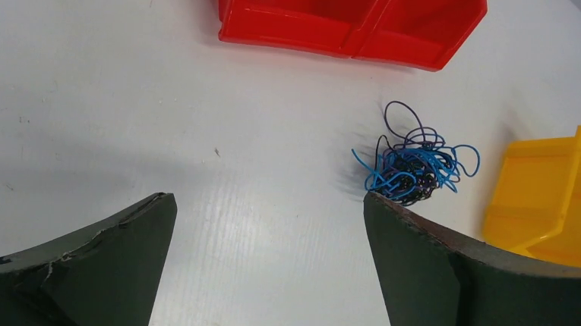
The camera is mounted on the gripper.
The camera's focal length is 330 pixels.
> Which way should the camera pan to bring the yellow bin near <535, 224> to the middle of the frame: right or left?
Right
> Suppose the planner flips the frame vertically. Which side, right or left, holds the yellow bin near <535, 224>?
Right
